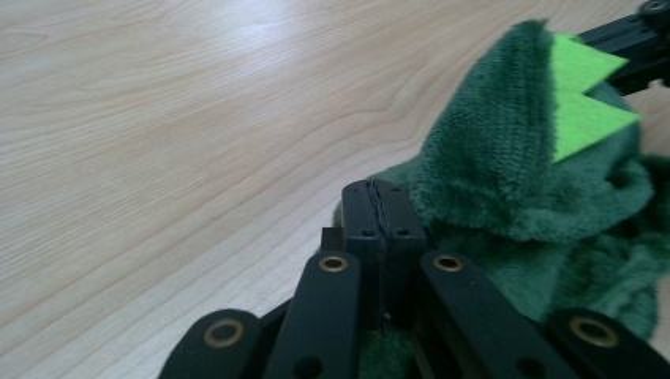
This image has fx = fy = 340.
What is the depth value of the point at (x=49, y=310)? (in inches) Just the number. 5.4
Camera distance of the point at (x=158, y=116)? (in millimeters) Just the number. 189
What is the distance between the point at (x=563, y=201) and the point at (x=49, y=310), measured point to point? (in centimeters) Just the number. 18.4
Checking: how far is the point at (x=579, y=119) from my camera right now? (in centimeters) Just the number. 9.0
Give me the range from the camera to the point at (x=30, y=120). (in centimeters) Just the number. 17.6
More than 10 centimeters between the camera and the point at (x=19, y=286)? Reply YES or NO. YES
